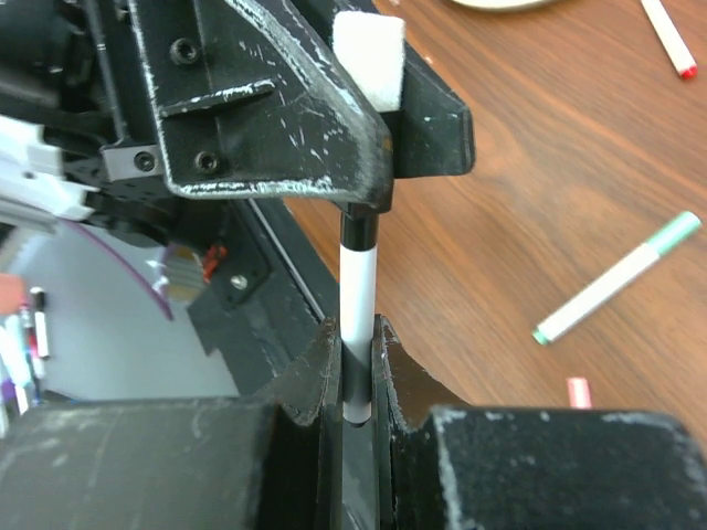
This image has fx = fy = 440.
the spot at (378, 53) observed depth = 3.2 in.
depth at the spot at (286, 304) = 16.4 in.
the spot at (562, 110) camera range = 12.8 in.
the spot at (530, 426) depth = 1.3 in.
the spot at (267, 316) depth estimate = 16.6 in.
depth of the spot at (209, 233) = 17.4 in.
the spot at (593, 63) depth estimate = 12.5 in.
distance the spot at (530, 426) to the spot at (562, 110) = 13.7 in.
